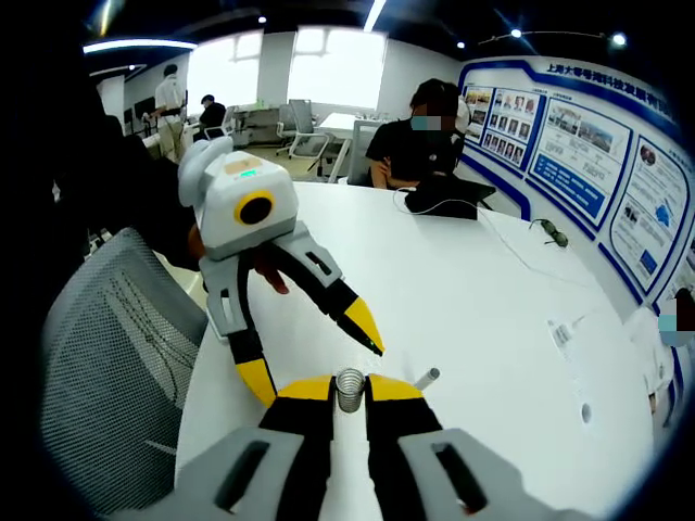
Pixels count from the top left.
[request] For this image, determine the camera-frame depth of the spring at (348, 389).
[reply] 0.11 metres
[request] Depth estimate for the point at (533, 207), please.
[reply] 1.92 metres
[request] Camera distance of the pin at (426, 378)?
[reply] 0.19 metres
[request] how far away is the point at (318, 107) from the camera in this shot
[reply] 3.51 metres
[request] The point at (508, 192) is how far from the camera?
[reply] 2.33 metres
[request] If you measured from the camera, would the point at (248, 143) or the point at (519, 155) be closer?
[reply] the point at (519, 155)
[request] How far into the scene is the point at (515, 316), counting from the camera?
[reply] 0.33 metres
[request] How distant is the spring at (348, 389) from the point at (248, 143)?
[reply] 4.57 metres
